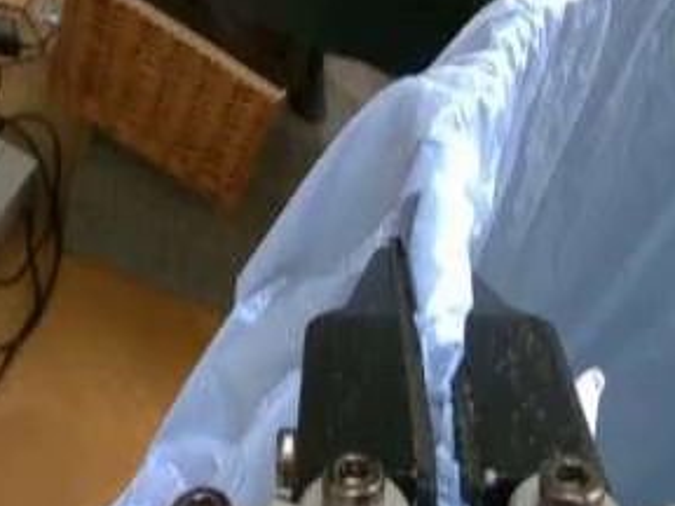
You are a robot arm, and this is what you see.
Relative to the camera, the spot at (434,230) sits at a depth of 0.121m.
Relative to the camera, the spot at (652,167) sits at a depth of 0.208m.
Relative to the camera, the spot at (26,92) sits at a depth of 1.244m.
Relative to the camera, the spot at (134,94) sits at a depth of 1.041m.
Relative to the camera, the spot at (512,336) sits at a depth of 0.111m.
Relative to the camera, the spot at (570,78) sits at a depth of 0.179m.
